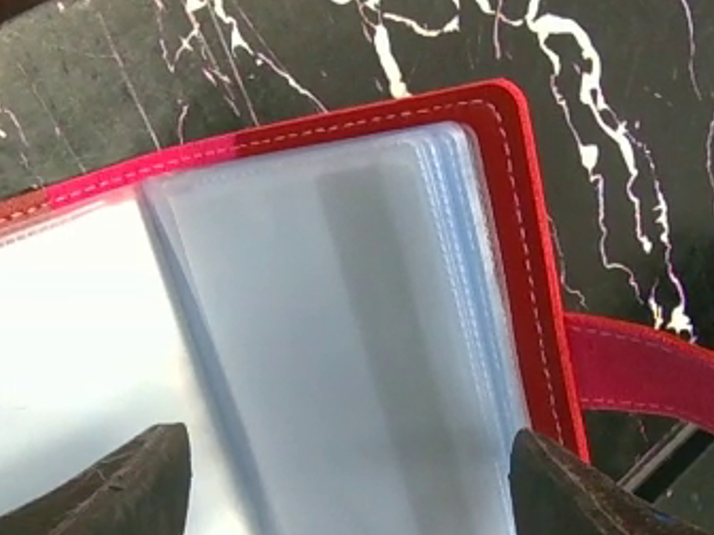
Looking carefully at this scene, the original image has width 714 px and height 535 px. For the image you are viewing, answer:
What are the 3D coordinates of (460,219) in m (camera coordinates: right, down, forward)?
(0.017, -0.008, 0.141)

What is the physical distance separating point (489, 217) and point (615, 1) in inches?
5.07

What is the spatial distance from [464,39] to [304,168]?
85 mm

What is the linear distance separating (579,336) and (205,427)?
75 millimetres

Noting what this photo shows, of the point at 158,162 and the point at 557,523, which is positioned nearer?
the point at 557,523

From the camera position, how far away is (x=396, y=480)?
0.16 m

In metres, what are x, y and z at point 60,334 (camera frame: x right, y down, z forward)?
(-0.054, 0.012, 0.150)

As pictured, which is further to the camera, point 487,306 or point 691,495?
point 691,495

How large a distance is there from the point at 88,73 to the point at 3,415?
68 millimetres

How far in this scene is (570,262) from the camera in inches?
9.55

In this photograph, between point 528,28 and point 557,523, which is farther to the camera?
point 528,28

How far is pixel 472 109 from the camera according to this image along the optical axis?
0.14 meters

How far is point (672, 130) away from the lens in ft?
0.85

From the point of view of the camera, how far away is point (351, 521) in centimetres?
17.0

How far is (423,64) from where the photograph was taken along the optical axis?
0.21 meters

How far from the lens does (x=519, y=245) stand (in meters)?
0.14

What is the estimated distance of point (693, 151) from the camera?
0.875ft

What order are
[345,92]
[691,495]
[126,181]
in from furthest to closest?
[691,495] → [345,92] → [126,181]

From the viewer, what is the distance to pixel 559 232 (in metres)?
0.24

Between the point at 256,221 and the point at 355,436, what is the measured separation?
46mm

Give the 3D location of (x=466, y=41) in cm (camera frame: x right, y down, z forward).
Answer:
(2.8, -5.6, 21.5)

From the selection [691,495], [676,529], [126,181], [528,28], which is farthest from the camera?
[691,495]

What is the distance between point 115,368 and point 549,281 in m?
0.08
